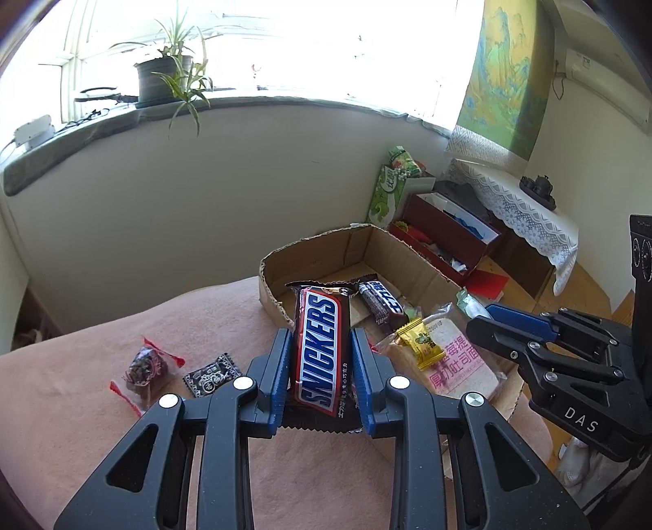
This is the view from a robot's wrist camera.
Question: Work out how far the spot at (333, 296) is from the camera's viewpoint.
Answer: roughly 123 mm

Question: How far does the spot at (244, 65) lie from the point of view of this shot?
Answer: roughly 875 mm

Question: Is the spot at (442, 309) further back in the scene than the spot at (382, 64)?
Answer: no

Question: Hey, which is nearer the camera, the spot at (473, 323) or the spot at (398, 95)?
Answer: the spot at (473, 323)

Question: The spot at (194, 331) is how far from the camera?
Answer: roughly 231 mm

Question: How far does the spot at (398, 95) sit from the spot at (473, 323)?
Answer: roughly 1940 mm

